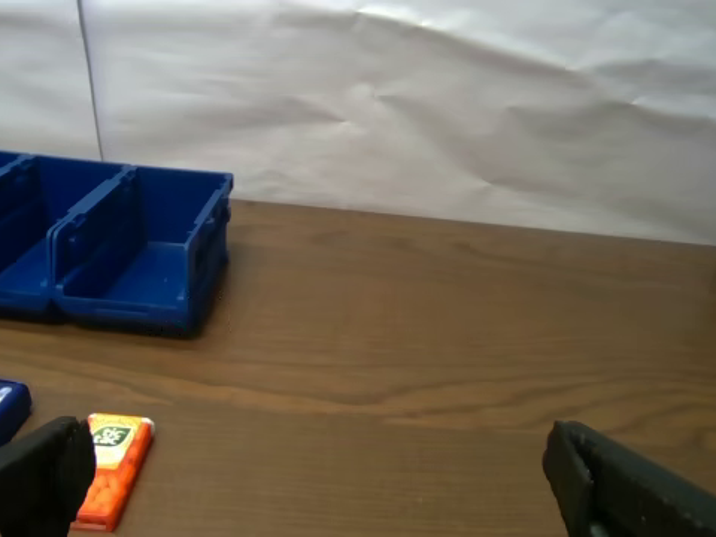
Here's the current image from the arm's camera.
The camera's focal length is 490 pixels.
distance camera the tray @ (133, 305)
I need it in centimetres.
34.2 centimetres.
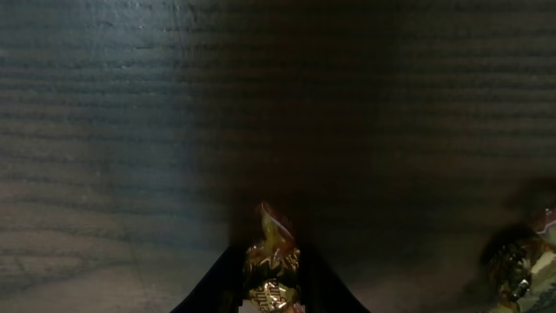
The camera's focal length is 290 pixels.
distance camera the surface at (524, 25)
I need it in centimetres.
6.7 centimetres.
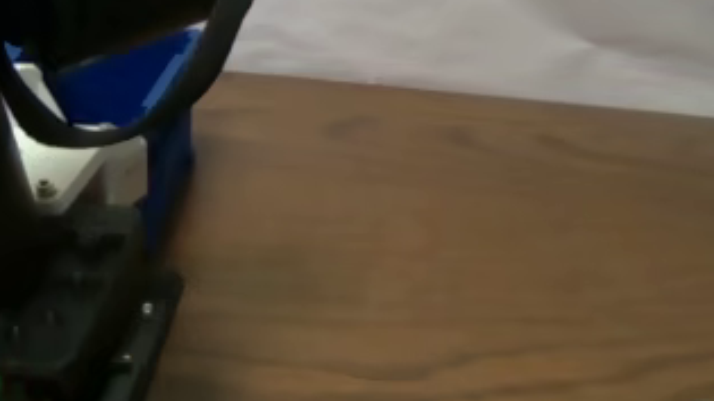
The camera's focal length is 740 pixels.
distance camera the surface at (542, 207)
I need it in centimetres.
47.7 centimetres.
